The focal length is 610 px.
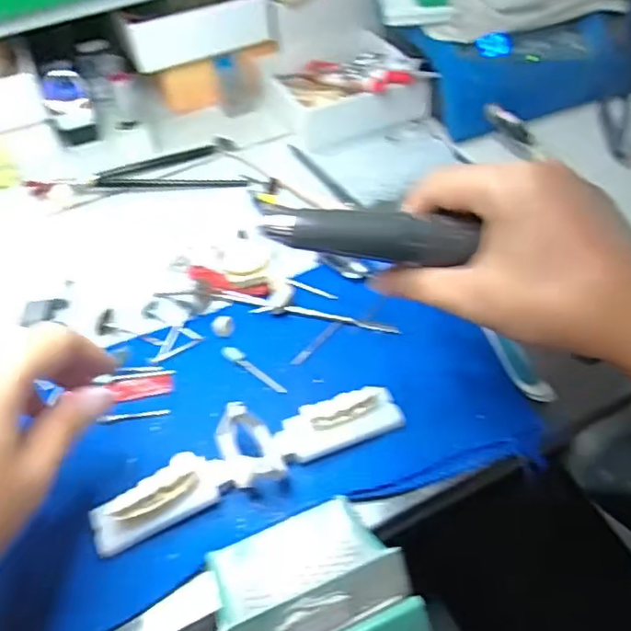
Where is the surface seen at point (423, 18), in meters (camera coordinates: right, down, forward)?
(0.091, -0.249, 0.517)

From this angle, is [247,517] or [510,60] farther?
[510,60]

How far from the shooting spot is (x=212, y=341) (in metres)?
0.404

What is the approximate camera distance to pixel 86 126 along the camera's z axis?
58.4cm

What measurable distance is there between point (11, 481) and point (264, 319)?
0.203 metres

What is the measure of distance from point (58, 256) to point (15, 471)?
27.8cm

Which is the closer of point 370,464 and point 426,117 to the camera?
point 370,464

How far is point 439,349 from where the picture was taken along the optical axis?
1.260 feet

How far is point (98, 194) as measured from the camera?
0.528 m

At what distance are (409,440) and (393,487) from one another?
1.21 inches

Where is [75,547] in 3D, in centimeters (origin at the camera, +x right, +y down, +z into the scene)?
(-12.4, 12.0, 31.8)

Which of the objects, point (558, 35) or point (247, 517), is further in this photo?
point (558, 35)

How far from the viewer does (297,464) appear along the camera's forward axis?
0.341m

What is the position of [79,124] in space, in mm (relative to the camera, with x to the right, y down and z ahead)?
(-222, -180, 579)

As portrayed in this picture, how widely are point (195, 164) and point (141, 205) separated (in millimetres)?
65

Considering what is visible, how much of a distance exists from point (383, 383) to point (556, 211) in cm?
15.5

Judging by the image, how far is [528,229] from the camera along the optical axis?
10.26 inches

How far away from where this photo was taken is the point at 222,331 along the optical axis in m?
0.406

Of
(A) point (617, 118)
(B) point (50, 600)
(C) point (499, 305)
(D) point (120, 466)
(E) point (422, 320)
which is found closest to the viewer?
(C) point (499, 305)

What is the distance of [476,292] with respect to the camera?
280mm

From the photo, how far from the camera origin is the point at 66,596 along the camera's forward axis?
0.306 metres

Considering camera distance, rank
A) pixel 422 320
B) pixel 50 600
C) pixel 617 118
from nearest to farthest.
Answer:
pixel 50 600 → pixel 422 320 → pixel 617 118

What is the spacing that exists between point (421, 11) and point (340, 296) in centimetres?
27.1
